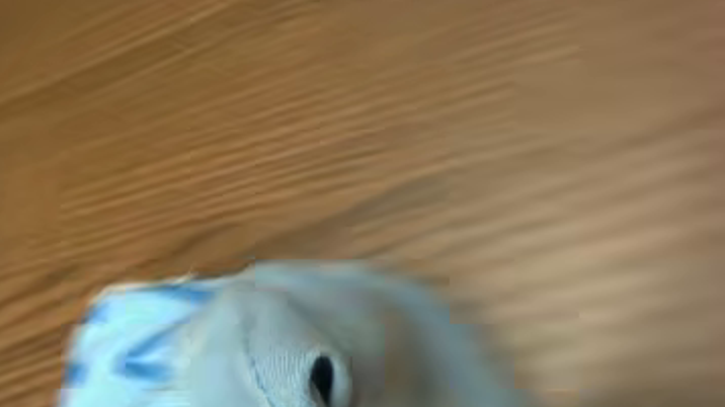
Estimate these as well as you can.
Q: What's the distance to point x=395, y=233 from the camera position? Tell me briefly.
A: Maybe 234 millimeters.
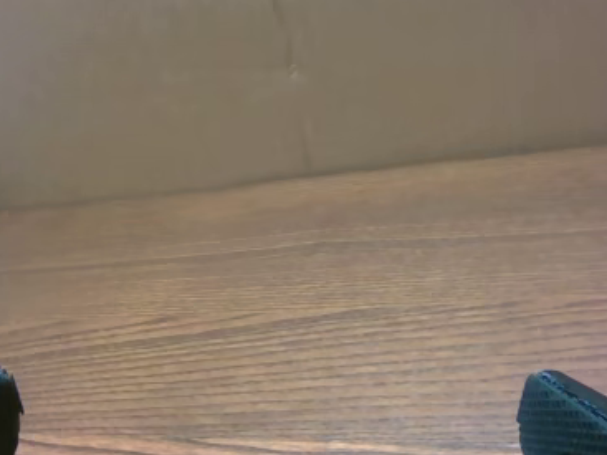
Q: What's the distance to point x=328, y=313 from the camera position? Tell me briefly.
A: Maybe 416 millimeters.
